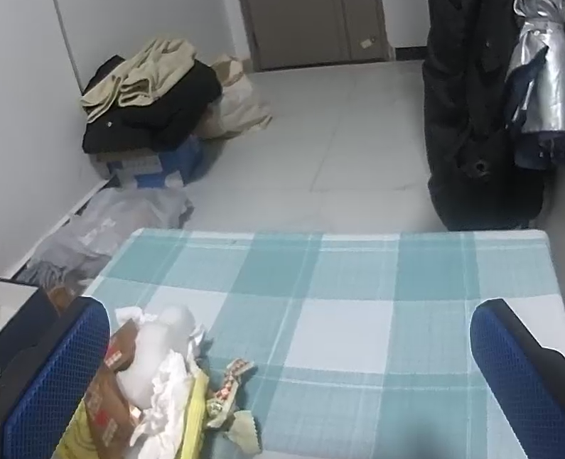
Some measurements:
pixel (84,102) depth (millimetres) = 1308
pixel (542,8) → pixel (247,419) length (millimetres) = 466
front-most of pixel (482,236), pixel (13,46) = pixel (482,236)
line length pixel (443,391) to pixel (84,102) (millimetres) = 1393
